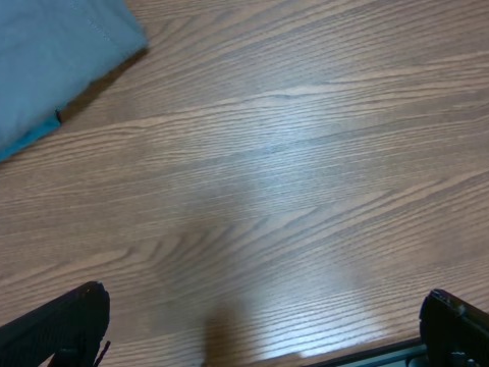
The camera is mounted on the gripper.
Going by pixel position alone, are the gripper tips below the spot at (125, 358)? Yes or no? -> no
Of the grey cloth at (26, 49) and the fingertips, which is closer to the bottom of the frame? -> the fingertips
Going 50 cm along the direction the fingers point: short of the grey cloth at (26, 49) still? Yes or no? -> no
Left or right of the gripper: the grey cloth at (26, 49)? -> left
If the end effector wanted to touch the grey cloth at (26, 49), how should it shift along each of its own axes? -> 25.8 cm left / 4.7 cm up / 30.8 cm forward
